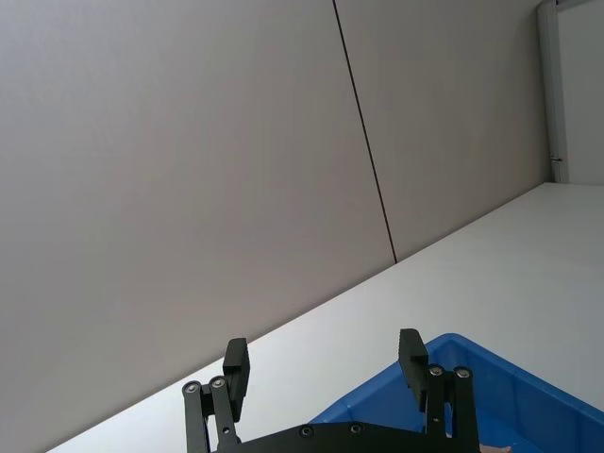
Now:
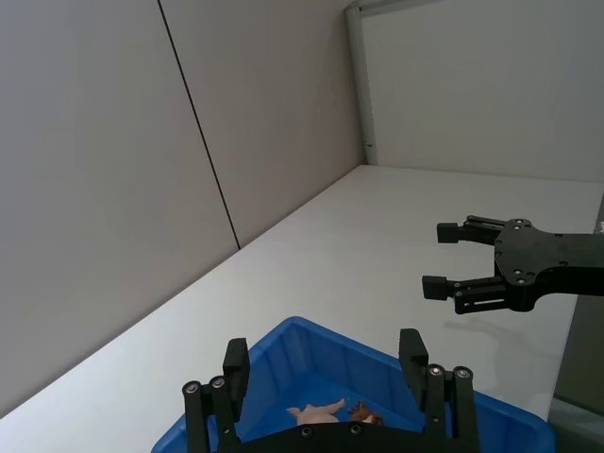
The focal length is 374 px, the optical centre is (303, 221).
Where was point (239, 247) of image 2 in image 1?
[396, 261]
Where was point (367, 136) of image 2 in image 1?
[557, 148]
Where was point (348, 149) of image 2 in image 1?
[530, 164]
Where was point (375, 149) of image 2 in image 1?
[565, 165]
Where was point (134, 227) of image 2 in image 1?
[299, 229]
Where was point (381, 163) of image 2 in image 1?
[573, 181]
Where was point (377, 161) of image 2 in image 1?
[567, 179]
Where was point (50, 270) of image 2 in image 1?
[229, 258]
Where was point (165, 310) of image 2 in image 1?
[319, 312]
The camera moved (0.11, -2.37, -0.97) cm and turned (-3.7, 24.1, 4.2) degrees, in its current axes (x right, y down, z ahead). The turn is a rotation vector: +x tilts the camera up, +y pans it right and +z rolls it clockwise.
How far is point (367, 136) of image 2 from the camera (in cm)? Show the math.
Match in image 1: (557, 148)
Lens distortion: small
Without the rotation = (557, 148) rotated by (3.7, -24.1, -4.2) degrees = (366, 125)
Disparity in y = 125 - 136 = -11 px
Pixels from centre = 125 - 221 = -96 px
Depth = (focal length × move down - pixels from centre × move ahead) / disparity = (374 × (-2.37) - (-96) × (-0.97)) / (-11) = (-886.38 - 93.12) / (-11) = -979.5 / (-11) = 89.0 cm
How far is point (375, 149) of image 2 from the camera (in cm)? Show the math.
Match in image 1: (565, 165)
Lens distortion: small
Without the rotation = (565, 165) rotated by (3.7, -24.1, -4.2) degrees = (372, 140)
Disparity in y = 140 - 149 = -9 px, too small to triangulate
Depth ≈ 89.1 cm
